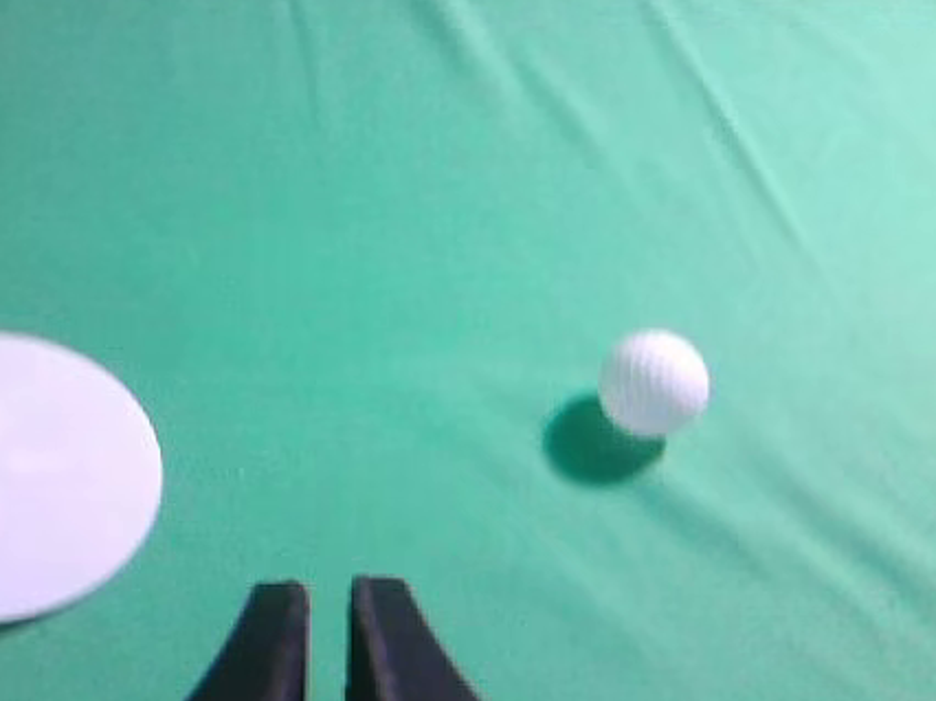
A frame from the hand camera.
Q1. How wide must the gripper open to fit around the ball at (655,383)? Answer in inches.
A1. 1.5 inches.

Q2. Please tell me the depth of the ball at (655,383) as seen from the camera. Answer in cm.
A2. 40.0 centimetres.

